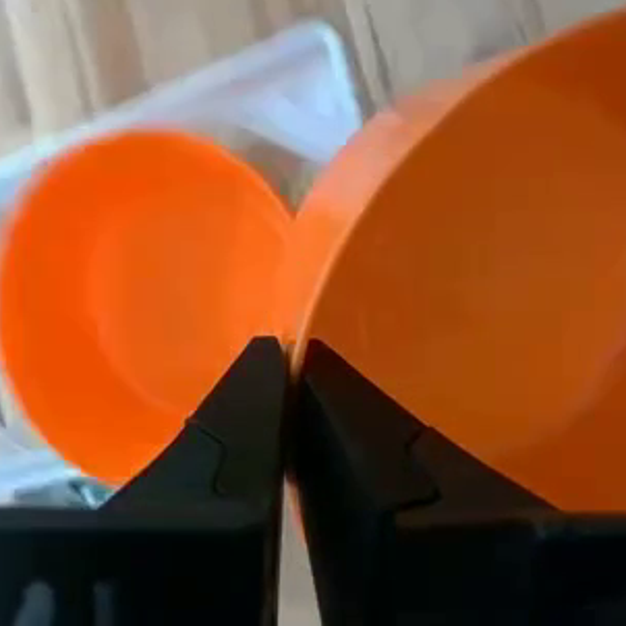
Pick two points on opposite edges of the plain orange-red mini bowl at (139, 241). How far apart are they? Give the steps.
True size ≈ 11.0 cm
Edge pixels: (21, 398), (240, 160)
Apparent size = √((240 - 21)² + (398 - 160)²) = 323 px
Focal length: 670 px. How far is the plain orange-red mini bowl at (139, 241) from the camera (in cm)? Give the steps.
Depth = focal length · true size / apparent size = 670 · 11.0 / 323 = 22.8 cm
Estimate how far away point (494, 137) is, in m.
0.129
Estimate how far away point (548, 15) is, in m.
0.345
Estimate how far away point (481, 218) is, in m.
0.137
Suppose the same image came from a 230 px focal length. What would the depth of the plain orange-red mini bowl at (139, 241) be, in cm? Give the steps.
Depth = focal length · true size / apparent size = 230 · 11.0 / 323 = 7.8 cm
